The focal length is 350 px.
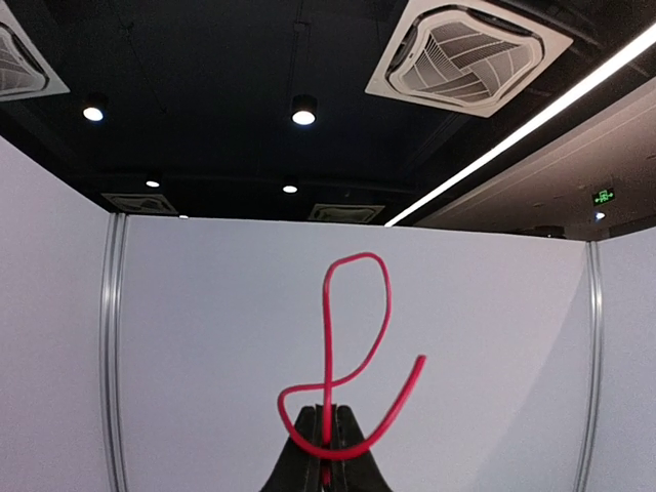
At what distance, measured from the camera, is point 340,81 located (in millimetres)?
2847

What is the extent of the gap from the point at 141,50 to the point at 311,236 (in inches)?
109.66

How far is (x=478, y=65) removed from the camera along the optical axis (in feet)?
5.318

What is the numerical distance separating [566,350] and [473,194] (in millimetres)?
2998

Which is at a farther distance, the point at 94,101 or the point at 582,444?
the point at 94,101

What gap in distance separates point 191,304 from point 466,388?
0.605 metres

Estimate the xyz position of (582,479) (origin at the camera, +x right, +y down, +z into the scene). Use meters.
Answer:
(0.756, 0.698, 0.664)

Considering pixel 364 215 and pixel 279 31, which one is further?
pixel 364 215

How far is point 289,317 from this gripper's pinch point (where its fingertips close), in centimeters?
57.0

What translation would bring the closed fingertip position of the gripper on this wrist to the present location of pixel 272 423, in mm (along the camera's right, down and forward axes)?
(-102, 299, 512)

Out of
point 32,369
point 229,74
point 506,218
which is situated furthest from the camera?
point 506,218

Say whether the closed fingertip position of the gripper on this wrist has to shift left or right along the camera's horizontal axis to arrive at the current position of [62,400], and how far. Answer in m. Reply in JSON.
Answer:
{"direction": "left", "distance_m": 0.407}

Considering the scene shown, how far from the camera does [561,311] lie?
2.498ft

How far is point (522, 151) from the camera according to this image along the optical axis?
9.101 ft

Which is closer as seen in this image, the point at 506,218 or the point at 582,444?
the point at 582,444

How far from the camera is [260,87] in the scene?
9.809 ft

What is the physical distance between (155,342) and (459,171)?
9.932 feet

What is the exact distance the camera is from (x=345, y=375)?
0.648m

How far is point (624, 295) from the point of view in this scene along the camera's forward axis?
2.251 ft

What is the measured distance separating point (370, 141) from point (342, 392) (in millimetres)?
3503

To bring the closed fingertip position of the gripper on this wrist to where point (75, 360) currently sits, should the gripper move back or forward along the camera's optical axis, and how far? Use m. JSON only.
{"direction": "forward", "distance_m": 0.361}

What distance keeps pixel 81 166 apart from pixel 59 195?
4.346 meters

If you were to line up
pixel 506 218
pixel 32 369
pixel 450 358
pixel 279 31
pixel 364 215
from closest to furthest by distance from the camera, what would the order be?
pixel 32 369 < pixel 450 358 < pixel 279 31 < pixel 506 218 < pixel 364 215

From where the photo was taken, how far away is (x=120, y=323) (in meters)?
0.591

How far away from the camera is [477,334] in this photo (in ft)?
2.327

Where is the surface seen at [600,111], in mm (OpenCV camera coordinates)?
(1983, -938, 1858)

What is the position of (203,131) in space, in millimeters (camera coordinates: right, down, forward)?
(-1371, -1237, 3657)
